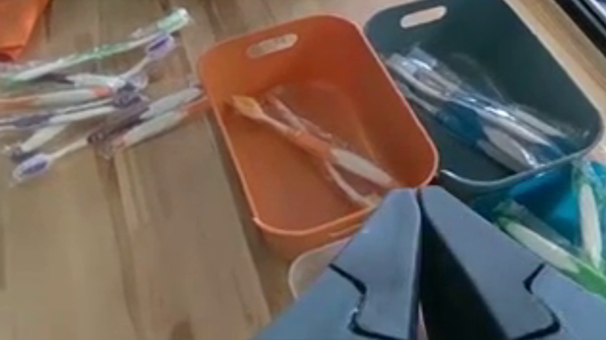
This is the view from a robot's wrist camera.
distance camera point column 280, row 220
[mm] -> 518 millimeters
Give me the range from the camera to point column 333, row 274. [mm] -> 74 millimeters
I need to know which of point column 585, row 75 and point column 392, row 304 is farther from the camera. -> point column 585, row 75
